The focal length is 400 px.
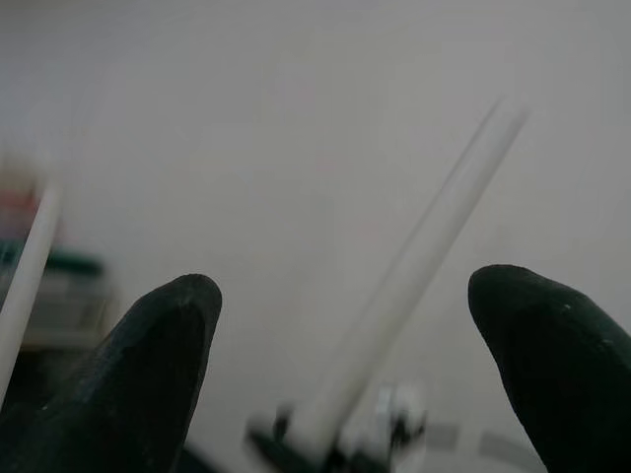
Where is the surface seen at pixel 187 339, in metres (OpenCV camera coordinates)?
(-0.025, 0.020, 0.077)

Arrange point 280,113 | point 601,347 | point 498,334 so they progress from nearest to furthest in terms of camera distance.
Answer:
point 601,347, point 498,334, point 280,113

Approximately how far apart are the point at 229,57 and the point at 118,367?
865mm

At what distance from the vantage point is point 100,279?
2.946 feet

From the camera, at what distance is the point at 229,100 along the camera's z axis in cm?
82.1

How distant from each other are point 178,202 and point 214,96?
23.2cm

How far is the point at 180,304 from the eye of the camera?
7.7cm

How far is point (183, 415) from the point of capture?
0.253 feet

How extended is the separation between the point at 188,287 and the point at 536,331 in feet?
0.23

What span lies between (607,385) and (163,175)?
90.0cm

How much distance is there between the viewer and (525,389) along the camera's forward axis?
78 mm

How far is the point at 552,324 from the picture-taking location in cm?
7.1

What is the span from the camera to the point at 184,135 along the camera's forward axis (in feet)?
2.80

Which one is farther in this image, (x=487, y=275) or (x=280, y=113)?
(x=280, y=113)

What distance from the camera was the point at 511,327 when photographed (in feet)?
0.26

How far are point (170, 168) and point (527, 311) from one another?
0.88 meters

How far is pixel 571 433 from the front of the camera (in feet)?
0.22

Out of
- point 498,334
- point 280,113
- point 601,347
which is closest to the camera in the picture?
point 601,347

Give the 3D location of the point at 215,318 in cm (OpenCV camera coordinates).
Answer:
(-2.4, 2.0, 9.6)

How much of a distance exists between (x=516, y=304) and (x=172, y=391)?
6.8 centimetres

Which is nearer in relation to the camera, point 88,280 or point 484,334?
point 484,334

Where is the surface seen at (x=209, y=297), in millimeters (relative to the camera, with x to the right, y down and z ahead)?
(-24, 14, 90)

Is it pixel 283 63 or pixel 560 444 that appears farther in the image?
pixel 283 63
